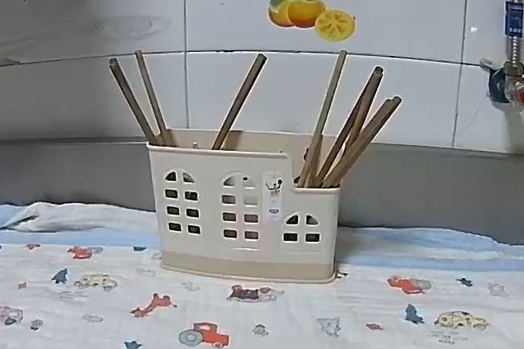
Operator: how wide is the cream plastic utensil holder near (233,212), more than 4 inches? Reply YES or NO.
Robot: YES
